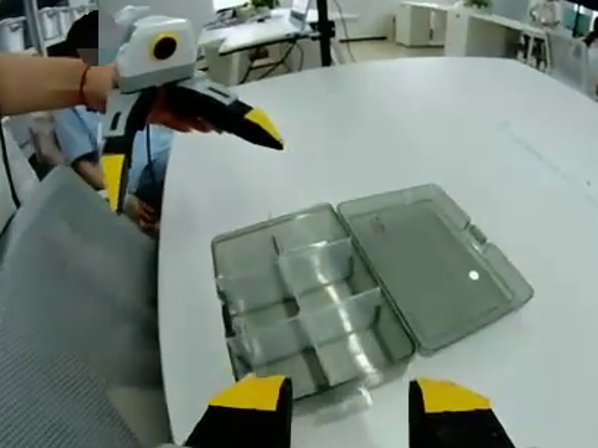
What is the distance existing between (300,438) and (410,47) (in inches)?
195.37

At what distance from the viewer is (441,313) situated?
0.679 ft

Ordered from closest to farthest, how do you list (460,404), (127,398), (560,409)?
(460,404)
(560,409)
(127,398)

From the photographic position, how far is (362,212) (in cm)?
29.3

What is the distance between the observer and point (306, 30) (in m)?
0.77

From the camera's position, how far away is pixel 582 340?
0.17 meters

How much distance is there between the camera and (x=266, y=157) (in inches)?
17.96

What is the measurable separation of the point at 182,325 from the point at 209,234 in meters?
0.12

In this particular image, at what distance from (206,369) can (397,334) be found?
15.7 cm

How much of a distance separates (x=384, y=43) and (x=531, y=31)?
8.252 feet

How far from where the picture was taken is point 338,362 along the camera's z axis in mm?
219

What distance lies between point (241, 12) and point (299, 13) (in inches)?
93.89

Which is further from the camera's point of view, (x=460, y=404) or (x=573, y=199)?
(x=573, y=199)

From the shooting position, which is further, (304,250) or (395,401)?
(304,250)

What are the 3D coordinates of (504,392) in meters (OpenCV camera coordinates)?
(0.150, 0.128, 0.170)

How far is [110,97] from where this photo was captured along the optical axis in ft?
0.73

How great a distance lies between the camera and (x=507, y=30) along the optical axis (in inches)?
106.51

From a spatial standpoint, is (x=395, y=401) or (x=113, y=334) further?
(x=113, y=334)

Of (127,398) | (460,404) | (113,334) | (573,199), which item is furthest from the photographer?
(573,199)

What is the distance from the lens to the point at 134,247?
0.32m

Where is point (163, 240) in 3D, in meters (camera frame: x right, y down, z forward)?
(-0.167, 0.018, 0.357)

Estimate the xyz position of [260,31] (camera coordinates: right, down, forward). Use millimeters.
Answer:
(-148, -625, 874)

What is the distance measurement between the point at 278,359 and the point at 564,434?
24.1cm
